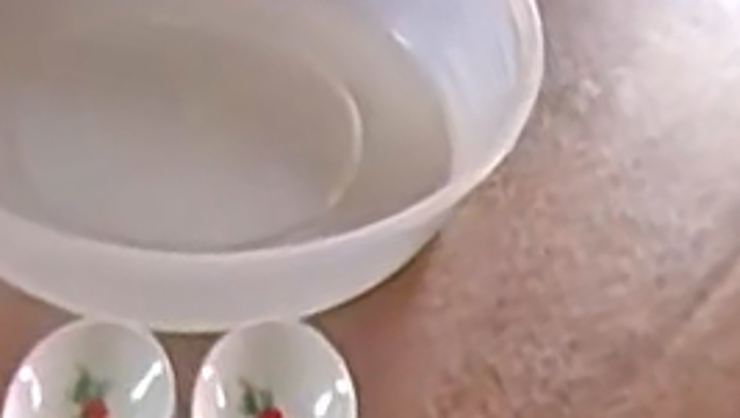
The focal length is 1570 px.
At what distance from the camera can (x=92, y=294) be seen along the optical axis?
1.678ft

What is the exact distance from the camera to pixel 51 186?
1.865 ft

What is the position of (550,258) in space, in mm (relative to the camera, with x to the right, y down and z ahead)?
(65, 18, 568)

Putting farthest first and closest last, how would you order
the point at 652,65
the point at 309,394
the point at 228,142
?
the point at 652,65
the point at 228,142
the point at 309,394

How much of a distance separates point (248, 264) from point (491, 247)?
9.5 centimetres

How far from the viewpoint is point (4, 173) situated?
0.566 meters

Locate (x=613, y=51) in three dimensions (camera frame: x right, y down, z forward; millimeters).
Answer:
(101, -65, 654)

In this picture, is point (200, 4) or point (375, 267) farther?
point (200, 4)

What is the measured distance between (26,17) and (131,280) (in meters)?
0.126

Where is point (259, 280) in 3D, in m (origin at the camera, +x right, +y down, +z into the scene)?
(-0.037, 0.024, 0.526)

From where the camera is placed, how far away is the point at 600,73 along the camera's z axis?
642 millimetres

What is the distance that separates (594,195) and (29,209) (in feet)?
0.691

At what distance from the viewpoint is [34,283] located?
1.670 ft

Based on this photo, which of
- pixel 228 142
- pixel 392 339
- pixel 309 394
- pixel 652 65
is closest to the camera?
pixel 309 394

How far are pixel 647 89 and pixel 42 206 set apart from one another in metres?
0.249

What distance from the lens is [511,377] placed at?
1.741ft

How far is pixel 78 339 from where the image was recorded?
46.9 centimetres

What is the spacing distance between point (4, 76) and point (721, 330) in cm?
27.5

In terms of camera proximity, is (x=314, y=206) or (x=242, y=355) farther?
(x=314, y=206)

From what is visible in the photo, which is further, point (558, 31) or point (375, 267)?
point (558, 31)

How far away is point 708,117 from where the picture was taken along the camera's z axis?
635 millimetres

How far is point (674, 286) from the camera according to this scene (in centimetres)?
56.5

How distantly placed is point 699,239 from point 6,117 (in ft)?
0.851
